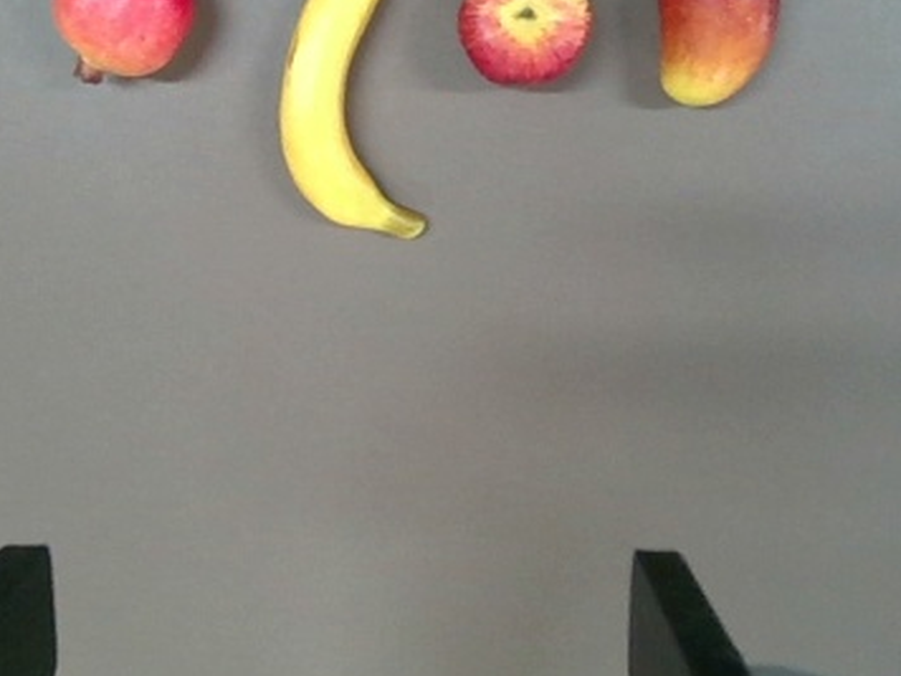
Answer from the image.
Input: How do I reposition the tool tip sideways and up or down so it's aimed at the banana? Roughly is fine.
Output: left: 3cm and up: 6cm
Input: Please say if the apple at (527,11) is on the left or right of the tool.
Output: right
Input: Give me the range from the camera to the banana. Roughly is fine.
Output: 57cm
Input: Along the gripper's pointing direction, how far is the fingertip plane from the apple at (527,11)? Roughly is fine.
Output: 37cm
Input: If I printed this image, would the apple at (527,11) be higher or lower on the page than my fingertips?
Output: higher
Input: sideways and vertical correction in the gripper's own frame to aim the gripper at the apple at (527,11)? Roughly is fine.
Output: right: 8cm and up: 15cm
